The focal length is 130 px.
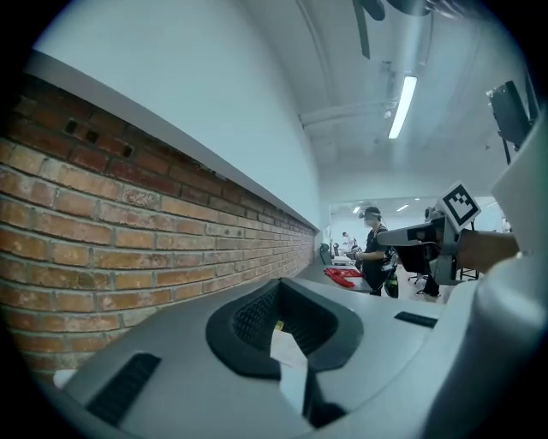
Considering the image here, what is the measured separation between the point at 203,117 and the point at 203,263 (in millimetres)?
511

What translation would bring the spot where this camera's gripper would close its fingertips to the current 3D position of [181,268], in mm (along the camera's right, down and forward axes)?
(-334, 124, 265)

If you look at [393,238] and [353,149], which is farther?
[353,149]

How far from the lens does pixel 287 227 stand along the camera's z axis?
129.2 centimetres

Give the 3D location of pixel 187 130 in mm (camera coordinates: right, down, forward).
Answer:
(-236, -231, 266)

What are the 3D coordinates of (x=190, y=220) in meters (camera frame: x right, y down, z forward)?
(-0.311, 0.012, 0.423)

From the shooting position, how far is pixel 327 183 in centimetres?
297.1

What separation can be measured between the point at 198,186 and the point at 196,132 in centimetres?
21.3

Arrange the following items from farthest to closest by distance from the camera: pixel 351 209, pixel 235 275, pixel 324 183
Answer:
pixel 351 209
pixel 324 183
pixel 235 275

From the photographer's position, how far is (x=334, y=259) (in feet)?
9.63

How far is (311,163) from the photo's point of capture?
2.01m

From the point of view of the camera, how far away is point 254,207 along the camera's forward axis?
798 mm

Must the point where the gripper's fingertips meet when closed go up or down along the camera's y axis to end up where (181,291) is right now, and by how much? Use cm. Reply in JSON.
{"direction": "down", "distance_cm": 20.4}

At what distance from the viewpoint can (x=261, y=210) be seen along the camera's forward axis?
86.6 cm

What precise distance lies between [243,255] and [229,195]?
32.8 cm

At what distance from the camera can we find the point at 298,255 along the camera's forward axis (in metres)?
1.63

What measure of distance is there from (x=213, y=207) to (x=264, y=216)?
1.374ft

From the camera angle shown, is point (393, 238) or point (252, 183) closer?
point (393, 238)

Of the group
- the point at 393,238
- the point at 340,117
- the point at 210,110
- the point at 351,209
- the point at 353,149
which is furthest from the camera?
the point at 351,209

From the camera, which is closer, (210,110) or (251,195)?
(210,110)

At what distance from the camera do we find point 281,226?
3.794 ft

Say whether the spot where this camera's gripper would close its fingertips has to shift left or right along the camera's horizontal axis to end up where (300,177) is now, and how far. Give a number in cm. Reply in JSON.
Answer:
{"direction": "right", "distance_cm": 24.3}

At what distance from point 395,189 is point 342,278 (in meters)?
2.48

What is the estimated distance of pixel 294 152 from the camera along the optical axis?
1173 millimetres

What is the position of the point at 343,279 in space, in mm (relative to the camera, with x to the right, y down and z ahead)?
(732, 674, 1231)

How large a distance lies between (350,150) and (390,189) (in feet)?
4.09

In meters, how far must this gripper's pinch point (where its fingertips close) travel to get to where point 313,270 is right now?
1.94
